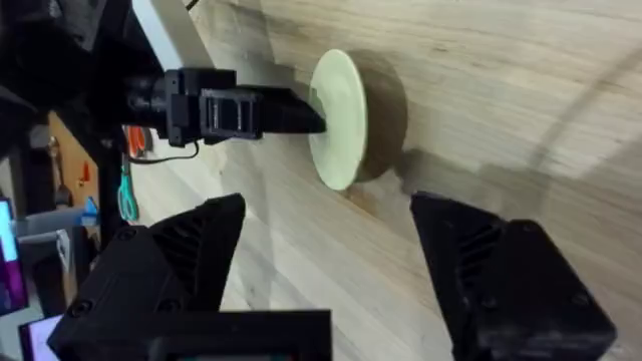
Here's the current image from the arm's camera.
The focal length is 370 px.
> Taking depth into account, what's the distance between pixel x=56, y=274 and pixel x=30, y=298 in meters?
0.19
> Give me the direct distance from pixel x=46, y=265 to pixel x=32, y=270. Report lengths in meters.
0.08
> What is the distance between pixel x=265, y=144 and pixel x=23, y=292, measured point to point in meters?
1.84
> Tell which is farther away: pixel x=46, y=265 or pixel x=211, y=20.
pixel x=46, y=265
> If I'm looking through this camera, how far away is pixel x=23, y=292 in meters?
1.63
> From this vantage point, how far off is pixel x=265, y=144 in meters?
0.42
